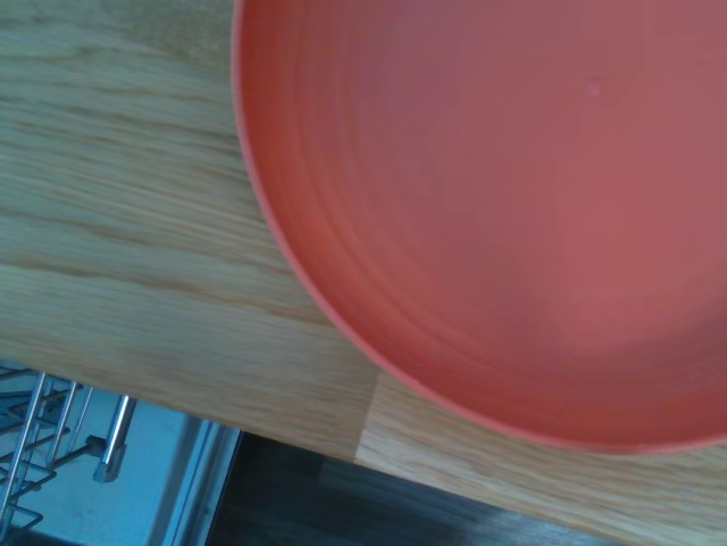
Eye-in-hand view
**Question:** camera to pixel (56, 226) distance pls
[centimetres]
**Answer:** 21.3 centimetres.

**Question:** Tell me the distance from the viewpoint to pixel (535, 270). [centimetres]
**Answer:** 20.7 centimetres.

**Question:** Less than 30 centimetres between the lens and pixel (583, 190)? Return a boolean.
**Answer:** True

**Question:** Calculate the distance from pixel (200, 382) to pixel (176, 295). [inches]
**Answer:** 1.1 inches.

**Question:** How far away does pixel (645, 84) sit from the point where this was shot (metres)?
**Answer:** 0.210 metres.

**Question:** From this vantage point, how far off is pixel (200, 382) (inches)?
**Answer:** 8.4 inches.

